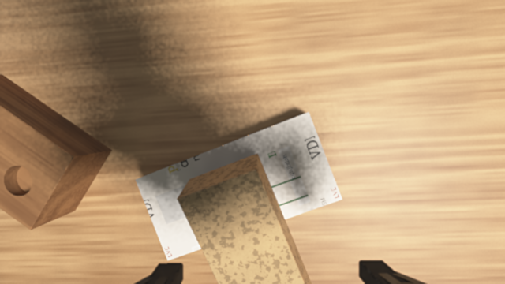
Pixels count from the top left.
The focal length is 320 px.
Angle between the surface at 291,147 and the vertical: 90 degrees
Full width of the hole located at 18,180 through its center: 0.02 meters
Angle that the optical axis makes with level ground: 83 degrees
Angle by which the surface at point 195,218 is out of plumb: 80 degrees
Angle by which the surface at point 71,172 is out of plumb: 0 degrees
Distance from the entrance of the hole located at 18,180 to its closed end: 0.01 meters
